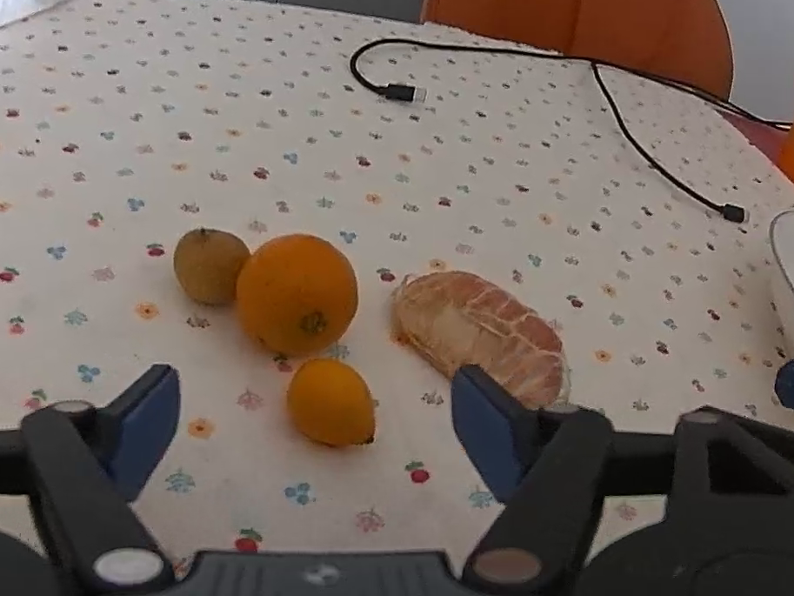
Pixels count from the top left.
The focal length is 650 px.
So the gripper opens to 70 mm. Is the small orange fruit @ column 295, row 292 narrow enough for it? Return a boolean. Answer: True
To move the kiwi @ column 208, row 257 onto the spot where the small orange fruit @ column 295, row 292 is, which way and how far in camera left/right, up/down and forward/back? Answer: Right 30 mm, down 10 mm and back 19 mm
